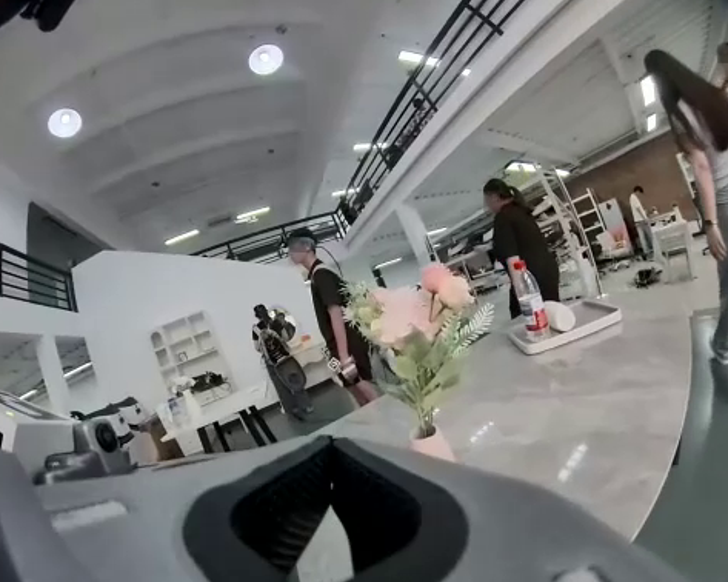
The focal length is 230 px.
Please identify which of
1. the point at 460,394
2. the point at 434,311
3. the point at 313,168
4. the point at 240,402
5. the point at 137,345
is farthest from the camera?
the point at 313,168

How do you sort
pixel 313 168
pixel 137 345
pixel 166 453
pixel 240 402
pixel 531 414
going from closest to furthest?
pixel 531 414 → pixel 240 402 → pixel 166 453 → pixel 137 345 → pixel 313 168

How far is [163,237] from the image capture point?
624.5 centimetres

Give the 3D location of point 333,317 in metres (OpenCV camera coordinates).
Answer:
(-0.178, 0.156, 1.347)

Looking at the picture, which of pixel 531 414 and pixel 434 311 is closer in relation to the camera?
pixel 434 311

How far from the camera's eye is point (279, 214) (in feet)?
28.046

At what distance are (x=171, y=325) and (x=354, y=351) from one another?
10.284ft

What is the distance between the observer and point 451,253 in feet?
11.573

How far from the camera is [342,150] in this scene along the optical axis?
618.4cm

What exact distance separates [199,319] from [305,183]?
18.926 feet

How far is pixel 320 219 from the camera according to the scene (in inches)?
251.73

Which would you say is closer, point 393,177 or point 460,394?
point 460,394

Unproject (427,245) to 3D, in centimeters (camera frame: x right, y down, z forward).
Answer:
(99.4, -72.0, 369.1)

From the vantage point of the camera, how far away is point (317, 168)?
20.594 feet

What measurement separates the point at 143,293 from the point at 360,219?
4.231 metres

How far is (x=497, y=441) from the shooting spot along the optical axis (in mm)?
325

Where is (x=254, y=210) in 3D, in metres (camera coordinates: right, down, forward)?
(-3.821, -3.005, 7.695)

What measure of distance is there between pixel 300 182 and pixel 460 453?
8.253 m

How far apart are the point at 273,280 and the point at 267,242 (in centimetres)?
241.8

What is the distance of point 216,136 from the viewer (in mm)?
4535

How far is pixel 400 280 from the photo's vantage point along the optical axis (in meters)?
7.692

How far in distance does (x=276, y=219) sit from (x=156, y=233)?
4.385 m
